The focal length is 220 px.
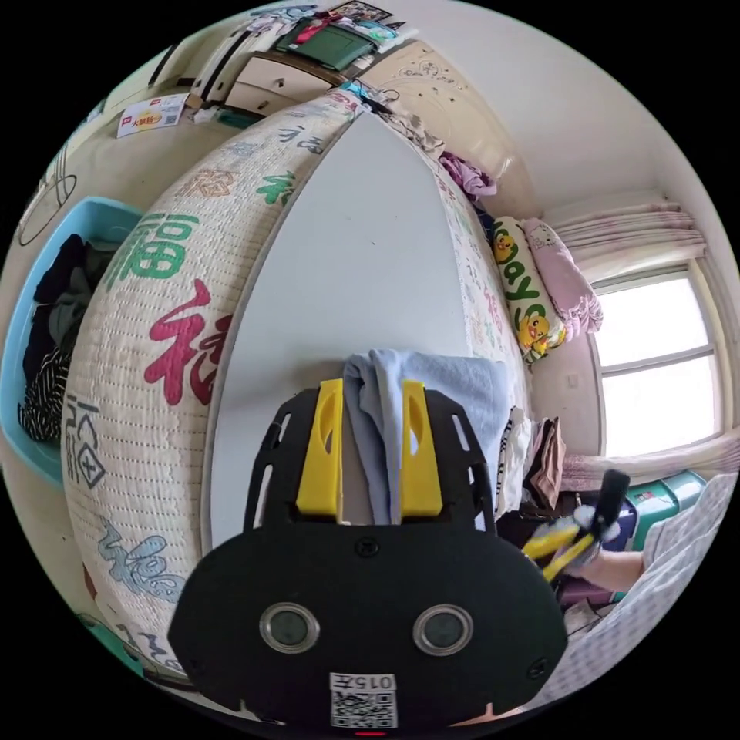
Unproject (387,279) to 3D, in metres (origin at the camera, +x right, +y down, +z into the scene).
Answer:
(0.022, -0.165, 0.344)

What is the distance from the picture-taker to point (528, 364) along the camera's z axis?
5.055 ft

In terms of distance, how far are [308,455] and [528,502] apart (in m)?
1.428

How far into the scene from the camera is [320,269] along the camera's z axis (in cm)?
25.0

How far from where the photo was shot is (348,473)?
0.231 metres

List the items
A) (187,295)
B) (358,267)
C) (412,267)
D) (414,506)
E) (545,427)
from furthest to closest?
(545,427), (412,267), (358,267), (187,295), (414,506)

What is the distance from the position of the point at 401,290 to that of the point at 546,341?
1377 millimetres

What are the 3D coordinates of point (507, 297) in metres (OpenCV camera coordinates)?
(0.952, -0.569, 1.308)

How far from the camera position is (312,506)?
0.199 ft

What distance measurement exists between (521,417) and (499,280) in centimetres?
102.5

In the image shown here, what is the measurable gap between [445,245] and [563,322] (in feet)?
3.689

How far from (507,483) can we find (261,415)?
881mm

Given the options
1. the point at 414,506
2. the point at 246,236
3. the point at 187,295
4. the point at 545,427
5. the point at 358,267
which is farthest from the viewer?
the point at 545,427

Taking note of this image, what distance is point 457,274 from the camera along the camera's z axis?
2.005 ft

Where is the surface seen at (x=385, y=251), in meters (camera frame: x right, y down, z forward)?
(0.021, -0.230, 0.358)

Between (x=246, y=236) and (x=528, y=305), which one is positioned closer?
(x=246, y=236)

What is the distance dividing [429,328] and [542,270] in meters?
1.395

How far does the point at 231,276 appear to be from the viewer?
0.195 m

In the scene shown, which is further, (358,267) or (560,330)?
(560,330)

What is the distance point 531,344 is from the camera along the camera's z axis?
4.242 ft

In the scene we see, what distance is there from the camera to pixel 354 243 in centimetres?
30.6

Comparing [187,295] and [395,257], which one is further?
[395,257]

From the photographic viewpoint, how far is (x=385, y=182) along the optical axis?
439 millimetres
